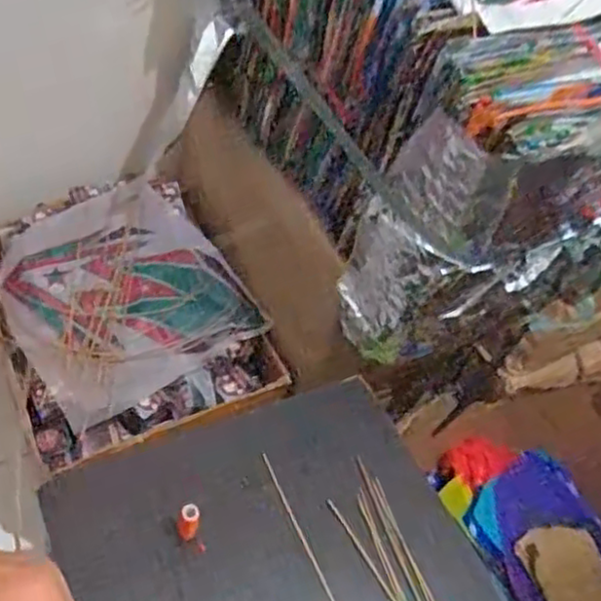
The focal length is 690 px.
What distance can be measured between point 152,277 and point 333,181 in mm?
404

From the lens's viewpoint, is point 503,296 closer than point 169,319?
Yes

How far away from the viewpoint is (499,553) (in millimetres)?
1273

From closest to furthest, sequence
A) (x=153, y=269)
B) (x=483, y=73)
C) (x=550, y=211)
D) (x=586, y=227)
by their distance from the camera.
(x=483, y=73)
(x=550, y=211)
(x=586, y=227)
(x=153, y=269)

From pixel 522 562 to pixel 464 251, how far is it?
73.3 centimetres

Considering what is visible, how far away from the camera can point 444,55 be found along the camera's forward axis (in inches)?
28.00

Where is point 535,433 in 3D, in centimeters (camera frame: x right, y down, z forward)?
(45.2, 26.4, 145.7)

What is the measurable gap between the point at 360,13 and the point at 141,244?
0.61 metres

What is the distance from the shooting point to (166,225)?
130.0 cm

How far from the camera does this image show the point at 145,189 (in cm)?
132.0

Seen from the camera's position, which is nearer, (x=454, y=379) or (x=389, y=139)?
(x=389, y=139)

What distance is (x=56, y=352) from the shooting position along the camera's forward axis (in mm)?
1083

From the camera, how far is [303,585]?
0.66 m

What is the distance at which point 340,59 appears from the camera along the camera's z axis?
2.909 feet

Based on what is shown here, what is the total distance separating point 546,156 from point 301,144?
416mm

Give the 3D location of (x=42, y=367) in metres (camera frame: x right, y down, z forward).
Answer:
(-0.420, 0.109, 1.062)

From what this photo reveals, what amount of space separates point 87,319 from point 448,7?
72.1 centimetres

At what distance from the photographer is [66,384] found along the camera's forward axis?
1.07 meters

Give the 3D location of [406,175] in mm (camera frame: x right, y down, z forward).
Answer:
(116, -143, 817)

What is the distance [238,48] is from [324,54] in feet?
0.64

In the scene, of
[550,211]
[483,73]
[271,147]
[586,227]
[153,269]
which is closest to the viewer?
[483,73]

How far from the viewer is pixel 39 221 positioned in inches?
49.86

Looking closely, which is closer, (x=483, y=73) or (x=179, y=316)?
(x=483, y=73)
